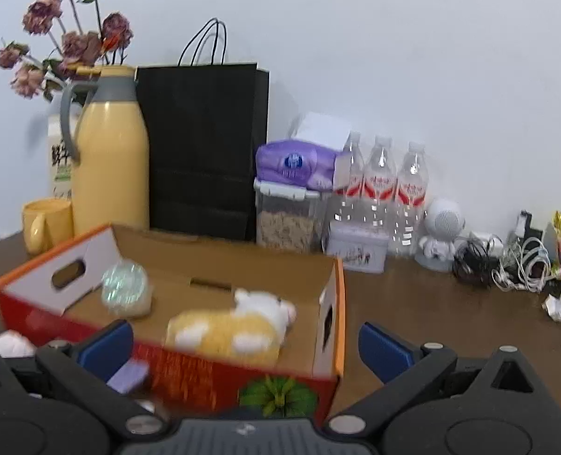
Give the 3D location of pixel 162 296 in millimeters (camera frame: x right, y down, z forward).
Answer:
(-151, 89, 421)

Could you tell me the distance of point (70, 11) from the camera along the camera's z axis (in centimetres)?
65.2

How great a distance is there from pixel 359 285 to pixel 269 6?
55.9 cm

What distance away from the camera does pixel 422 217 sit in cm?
63.6

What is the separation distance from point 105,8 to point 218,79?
43.2 cm

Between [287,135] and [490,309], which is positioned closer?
[490,309]

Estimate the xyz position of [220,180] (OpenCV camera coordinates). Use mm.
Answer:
(-104, -84, 601)

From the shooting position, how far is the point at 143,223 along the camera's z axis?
1.839 ft

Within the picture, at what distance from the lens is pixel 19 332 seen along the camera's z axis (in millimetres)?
259

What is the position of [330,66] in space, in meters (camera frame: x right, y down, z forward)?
(0.102, -0.312, 0.618)

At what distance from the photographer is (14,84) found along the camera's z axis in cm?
47.5

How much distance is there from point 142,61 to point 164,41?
0.228ft

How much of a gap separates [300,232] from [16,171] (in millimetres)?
875

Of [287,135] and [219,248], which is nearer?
[219,248]

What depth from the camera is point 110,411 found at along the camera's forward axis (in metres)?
0.054

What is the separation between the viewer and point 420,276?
1.919ft

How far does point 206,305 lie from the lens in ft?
1.370

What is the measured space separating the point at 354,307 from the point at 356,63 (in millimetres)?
454

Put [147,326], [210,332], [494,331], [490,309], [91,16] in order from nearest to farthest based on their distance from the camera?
[210,332] → [147,326] → [494,331] → [490,309] → [91,16]

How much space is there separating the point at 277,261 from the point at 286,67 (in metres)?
0.408

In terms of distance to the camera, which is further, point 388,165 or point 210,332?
point 388,165

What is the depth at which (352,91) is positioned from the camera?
62.5 cm

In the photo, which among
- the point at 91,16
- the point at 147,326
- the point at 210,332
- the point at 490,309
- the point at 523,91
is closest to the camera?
the point at 210,332
